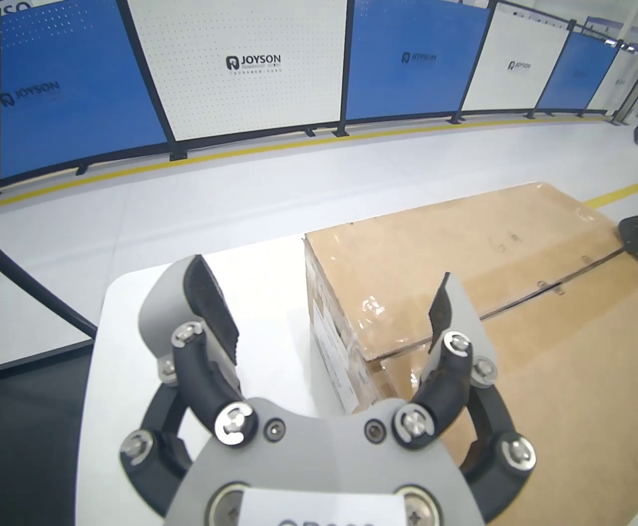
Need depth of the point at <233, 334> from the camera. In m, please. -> roughly 0.110 meters
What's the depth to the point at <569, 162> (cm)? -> roughly 218.5 centimeters
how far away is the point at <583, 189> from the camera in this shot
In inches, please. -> roughly 73.7 inches
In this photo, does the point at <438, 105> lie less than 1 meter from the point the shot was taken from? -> nope
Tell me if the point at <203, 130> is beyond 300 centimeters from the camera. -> nope
